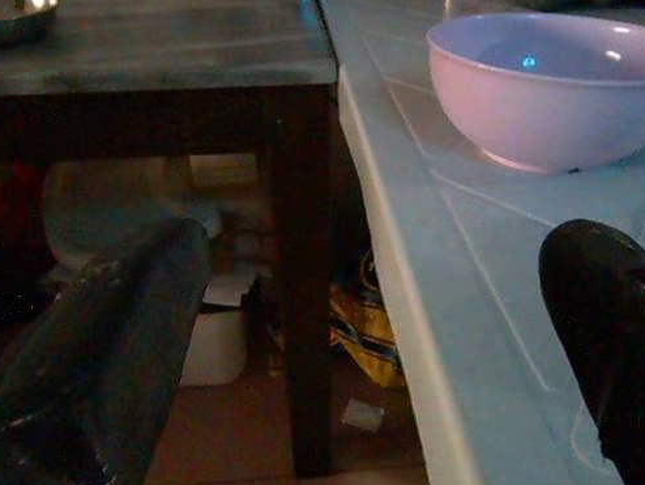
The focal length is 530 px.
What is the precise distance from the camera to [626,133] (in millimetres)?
240

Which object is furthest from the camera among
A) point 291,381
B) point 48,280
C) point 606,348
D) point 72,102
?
point 48,280

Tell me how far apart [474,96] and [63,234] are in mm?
841

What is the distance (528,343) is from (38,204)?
3.308ft

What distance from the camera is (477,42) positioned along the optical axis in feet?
1.03

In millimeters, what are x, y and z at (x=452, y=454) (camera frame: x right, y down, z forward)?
(39, 63, 161)

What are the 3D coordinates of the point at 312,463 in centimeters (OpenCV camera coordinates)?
(-1.5, 35.0, 86.2)

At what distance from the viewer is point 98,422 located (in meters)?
0.06

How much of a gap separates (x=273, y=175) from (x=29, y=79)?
0.22 metres

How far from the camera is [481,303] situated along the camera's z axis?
0.672 ft

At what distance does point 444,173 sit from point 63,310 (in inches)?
9.70

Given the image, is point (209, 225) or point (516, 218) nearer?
point (516, 218)

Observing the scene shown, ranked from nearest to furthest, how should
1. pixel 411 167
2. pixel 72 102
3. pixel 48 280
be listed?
pixel 411 167, pixel 72 102, pixel 48 280

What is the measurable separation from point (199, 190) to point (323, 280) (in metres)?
0.47

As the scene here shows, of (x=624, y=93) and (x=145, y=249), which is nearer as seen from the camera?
(x=145, y=249)

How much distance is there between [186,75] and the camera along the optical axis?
42.7 centimetres

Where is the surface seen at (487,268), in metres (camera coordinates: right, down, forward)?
(0.069, 0.011, 0.222)

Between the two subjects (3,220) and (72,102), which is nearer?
(72,102)

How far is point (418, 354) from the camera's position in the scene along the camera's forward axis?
200 millimetres

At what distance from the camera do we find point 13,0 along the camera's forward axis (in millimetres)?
537

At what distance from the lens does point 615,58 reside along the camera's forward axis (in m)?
0.31

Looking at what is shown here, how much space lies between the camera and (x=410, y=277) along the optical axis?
22.3 centimetres

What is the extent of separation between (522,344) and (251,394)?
0.87 metres
